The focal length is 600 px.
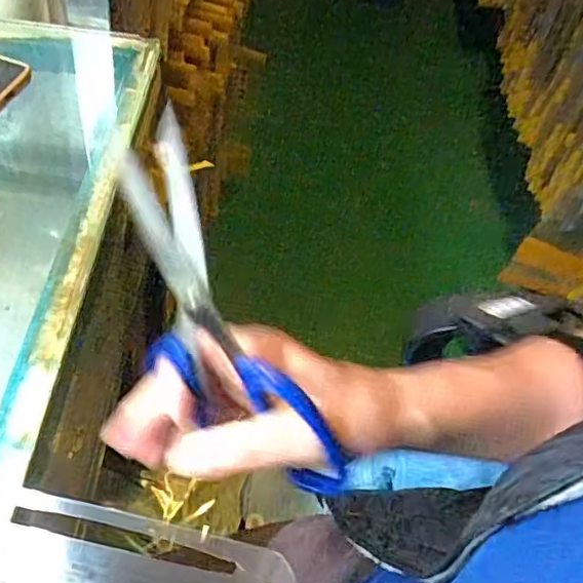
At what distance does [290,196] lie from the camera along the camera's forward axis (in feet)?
5.326

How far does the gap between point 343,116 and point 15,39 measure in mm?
1688

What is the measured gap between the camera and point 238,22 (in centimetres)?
123.1

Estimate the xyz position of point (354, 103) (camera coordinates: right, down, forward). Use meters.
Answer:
(0.190, -0.595, 1.997)

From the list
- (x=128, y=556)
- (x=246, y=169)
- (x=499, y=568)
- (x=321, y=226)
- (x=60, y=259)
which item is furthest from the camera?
(x=321, y=226)

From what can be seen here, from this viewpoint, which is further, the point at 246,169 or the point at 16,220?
the point at 246,169

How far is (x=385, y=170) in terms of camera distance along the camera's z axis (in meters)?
1.694

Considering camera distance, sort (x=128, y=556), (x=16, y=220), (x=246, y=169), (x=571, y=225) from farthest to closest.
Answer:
(x=246, y=169) → (x=571, y=225) → (x=16, y=220) → (x=128, y=556)

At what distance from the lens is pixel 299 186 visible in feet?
5.521

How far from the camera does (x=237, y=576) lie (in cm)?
21.3

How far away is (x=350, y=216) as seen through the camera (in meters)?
1.642

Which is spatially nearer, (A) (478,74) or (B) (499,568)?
(B) (499,568)

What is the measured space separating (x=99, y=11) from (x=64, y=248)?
26.8 cm

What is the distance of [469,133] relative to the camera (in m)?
1.629

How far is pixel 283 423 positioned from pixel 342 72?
5.887 ft

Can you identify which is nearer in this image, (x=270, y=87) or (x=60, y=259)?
(x=60, y=259)

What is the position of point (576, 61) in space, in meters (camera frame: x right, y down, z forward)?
(0.563, -0.459, 1.319)

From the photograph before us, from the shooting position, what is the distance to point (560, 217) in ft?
3.556

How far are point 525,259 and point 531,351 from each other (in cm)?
83.0

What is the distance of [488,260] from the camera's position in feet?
5.132

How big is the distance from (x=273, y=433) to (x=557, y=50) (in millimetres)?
1418

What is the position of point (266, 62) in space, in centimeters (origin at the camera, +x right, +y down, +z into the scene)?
(-6.2, -50.3, 136.4)

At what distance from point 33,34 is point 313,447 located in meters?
0.429
